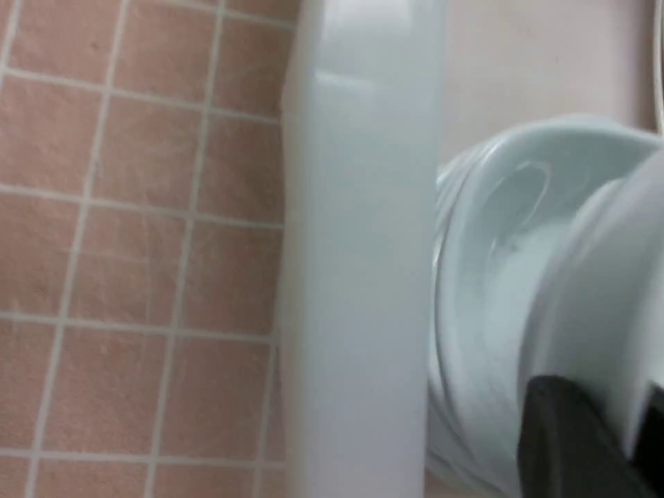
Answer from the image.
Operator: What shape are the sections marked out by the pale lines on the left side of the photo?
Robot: They are roughly square.
Operator: Estimate the camera's range to the spot at x=75, y=242. In centimetres, please. Reply in plain English.
Robot: I'd say 22.6 cm.
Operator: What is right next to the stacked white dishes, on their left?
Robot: A tall, smooth white object
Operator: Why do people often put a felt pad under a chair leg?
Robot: To avoid scratching the floor
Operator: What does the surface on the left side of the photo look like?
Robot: It is a pinkish-brown surface with a grid of pale lines, like tiles.
